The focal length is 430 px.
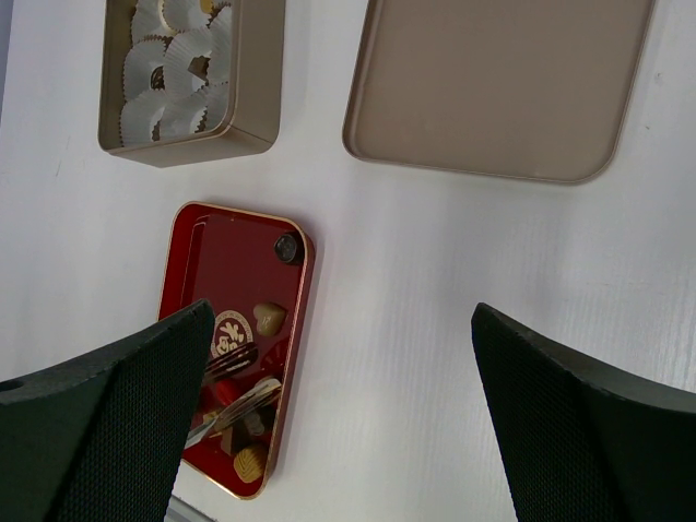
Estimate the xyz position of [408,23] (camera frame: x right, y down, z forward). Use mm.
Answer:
(46, -180, 321)

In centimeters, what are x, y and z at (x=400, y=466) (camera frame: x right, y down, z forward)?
(3.8, 14.8, 30.6)

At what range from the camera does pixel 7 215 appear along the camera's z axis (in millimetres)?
654

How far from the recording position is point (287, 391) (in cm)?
35.2

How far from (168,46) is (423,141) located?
28.3 centimetres

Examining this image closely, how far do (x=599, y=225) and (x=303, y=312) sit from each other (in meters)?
0.219

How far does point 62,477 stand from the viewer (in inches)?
2.83

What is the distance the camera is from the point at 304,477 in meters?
0.347

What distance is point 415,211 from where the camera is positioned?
12.21 inches

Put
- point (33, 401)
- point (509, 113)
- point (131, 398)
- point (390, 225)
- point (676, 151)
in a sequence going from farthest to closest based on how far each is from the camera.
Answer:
point (390, 225), point (509, 113), point (676, 151), point (131, 398), point (33, 401)

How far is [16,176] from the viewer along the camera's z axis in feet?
2.107

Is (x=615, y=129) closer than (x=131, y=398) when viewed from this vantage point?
No

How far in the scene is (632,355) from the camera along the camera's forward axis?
0.239m

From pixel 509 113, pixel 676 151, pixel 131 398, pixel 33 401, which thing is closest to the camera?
pixel 33 401

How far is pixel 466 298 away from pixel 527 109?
0.129 metres

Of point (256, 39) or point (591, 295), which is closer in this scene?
point (591, 295)

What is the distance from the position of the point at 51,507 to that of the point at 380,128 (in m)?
0.303

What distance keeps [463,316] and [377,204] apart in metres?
0.104

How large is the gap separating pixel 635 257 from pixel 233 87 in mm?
302

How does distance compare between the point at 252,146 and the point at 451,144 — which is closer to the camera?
the point at 451,144

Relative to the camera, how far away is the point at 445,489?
289 millimetres

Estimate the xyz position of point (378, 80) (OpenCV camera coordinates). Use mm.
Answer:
(24, -141, 331)

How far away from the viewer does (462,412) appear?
286mm
